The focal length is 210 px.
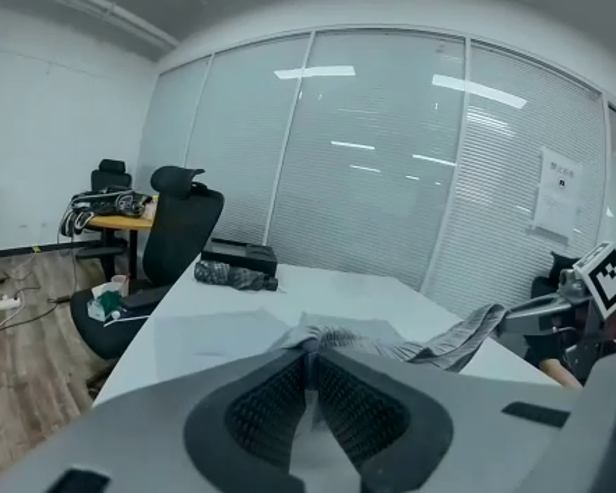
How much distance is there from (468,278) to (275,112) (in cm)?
166.2

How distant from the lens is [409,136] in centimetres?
106.8

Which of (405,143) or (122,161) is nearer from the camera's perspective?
(405,143)

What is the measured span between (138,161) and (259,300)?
8.941 ft

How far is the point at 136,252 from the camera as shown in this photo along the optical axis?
1492 millimetres

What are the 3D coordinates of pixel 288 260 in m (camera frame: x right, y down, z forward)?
(-0.134, 0.096, 1.436)

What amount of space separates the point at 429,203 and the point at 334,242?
0.60 meters

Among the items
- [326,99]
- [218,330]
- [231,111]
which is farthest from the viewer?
[231,111]

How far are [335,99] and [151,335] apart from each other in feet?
4.93

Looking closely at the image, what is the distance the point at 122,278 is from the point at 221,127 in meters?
1.39

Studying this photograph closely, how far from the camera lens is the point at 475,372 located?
0.38 m

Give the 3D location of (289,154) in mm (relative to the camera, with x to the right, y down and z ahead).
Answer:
(-123, -628, 1360)

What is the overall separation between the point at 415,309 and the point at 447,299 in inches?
21.63

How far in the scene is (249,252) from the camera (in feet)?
2.39

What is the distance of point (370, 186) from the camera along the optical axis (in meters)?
1.19

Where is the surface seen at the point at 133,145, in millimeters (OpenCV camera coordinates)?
(-2155, -1247, 2010)

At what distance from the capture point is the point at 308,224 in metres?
1.36

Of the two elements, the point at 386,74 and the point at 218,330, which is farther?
the point at 386,74

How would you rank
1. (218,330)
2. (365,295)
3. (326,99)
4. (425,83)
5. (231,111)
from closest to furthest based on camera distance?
(218,330) → (365,295) → (425,83) → (326,99) → (231,111)

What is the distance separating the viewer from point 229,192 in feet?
5.17

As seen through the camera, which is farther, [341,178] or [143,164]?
[143,164]

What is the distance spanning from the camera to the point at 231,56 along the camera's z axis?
57.68 inches

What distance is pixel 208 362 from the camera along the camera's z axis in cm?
30.3
